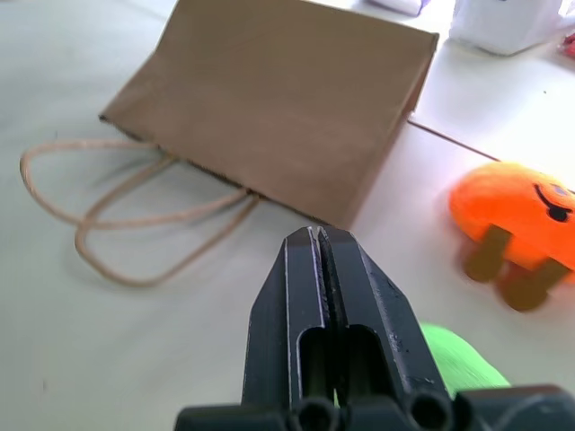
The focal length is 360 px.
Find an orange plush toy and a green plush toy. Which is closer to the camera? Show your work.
Orange plush toy: pixel (514, 210), depth ≈ 18.4 cm
Green plush toy: pixel (464, 370), depth ≈ 13.3 cm
Depths: 13.3 < 18.4
Closer to the camera: green plush toy
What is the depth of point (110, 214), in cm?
21.4
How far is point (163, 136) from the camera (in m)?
0.248
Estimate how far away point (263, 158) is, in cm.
23.0
